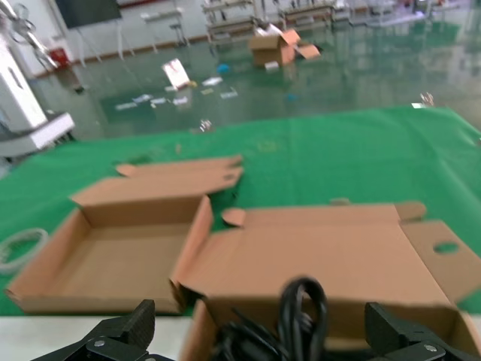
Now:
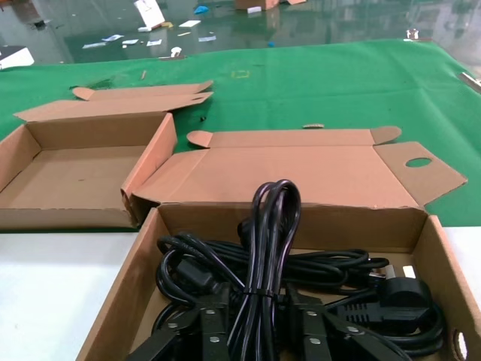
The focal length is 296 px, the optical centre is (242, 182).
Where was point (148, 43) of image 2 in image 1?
[174, 101]
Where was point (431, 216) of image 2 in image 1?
[462, 314]
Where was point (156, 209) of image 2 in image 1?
[203, 302]
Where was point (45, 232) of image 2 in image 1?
[100, 317]
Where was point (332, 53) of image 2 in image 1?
[351, 121]
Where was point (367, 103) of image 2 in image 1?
[390, 175]
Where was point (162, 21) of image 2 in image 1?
[187, 80]
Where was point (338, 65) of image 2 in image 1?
[358, 135]
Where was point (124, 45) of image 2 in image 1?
[152, 104]
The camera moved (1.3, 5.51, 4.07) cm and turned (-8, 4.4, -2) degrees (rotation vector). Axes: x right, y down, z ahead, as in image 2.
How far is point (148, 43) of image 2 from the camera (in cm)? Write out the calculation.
In image 1: (174, 101)
Lens distortion: small
With the camera's turn undone = (174, 101) rotated by (8, -4.4, 2) degrees = (149, 49)
Shift in y = 49 - 43 = 6 px, too small to triangulate
Estimated depth ≈ 318.3 cm
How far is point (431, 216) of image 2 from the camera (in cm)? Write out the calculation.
In image 1: (462, 314)
Lens distortion: small
With the camera's turn undone = (462, 314) rotated by (8, -4.4, 2) degrees = (415, 268)
Shift in y = 268 - 216 = 52 px
Pixels from centre = 268 - 182 = 86 px
Depth = (focal length * move down - pixels from centre * move ahead) / shift = (296 * 5.51 - 86 * 4.07) / 52 = (1630.96 - 350.02) / 52 = 1280.94 / 52 = 24.6 cm
